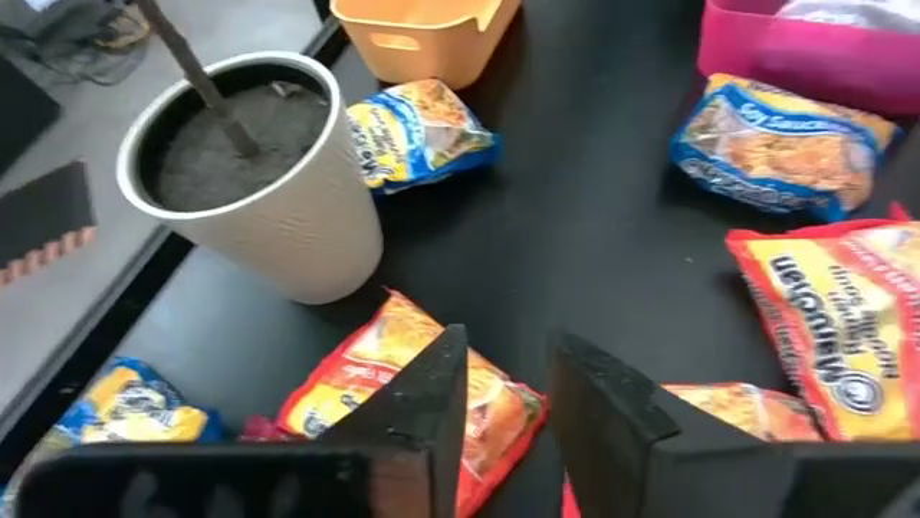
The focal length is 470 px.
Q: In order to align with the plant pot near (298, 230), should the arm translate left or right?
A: left
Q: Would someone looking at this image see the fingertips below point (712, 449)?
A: no
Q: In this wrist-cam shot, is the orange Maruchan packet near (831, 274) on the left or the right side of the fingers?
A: right
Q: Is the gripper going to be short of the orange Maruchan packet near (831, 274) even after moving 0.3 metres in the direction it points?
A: no
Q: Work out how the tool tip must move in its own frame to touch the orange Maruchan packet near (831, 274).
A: 0.202 metres right, 0.041 metres down, 0.153 metres forward
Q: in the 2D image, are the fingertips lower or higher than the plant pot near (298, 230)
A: lower
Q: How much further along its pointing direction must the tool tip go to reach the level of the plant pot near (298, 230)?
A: 0.158 metres
